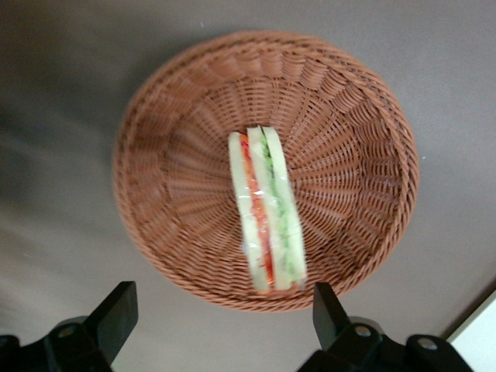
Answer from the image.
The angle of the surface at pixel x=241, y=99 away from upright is 80 degrees.
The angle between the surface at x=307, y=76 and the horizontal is 59 degrees.
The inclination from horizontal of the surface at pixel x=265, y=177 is 47 degrees.
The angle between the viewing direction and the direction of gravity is 23 degrees.
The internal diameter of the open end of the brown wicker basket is 27.0 centimetres.
